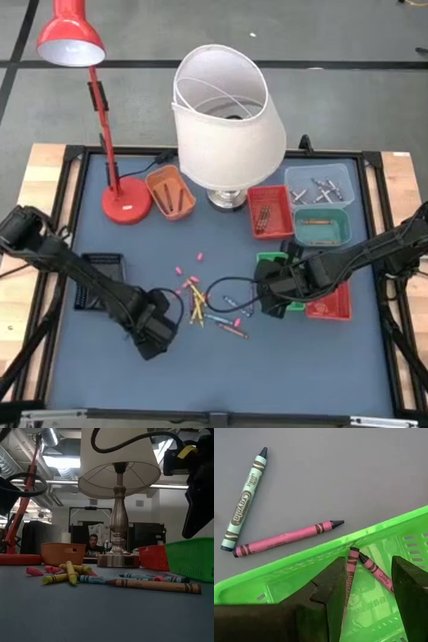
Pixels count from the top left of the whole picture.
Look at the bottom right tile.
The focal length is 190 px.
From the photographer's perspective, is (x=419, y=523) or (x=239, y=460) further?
(x=239, y=460)

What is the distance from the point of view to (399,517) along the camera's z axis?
11.7 centimetres

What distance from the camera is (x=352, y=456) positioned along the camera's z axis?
177 mm

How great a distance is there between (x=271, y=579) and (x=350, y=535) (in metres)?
0.08

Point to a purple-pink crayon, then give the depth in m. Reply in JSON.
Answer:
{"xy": [286, 537], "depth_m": 0.163}

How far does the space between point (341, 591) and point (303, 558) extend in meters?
0.04

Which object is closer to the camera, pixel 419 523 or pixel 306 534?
pixel 419 523

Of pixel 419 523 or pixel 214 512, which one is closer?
pixel 419 523

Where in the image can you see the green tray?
(401, 525)

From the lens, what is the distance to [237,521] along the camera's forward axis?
16.2 cm

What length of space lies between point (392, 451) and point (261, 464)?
4.73 inches

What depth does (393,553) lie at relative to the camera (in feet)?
0.55

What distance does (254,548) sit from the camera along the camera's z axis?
0.16m

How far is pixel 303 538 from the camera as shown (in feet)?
0.56

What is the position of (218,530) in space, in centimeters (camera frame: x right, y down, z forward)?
(-8.0, -0.4, 16.8)

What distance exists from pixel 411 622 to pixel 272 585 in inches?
4.50

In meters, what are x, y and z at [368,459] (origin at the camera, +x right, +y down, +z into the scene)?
(0.045, -0.072, 0.177)

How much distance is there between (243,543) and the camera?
0.551ft

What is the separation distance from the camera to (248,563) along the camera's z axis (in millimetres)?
167
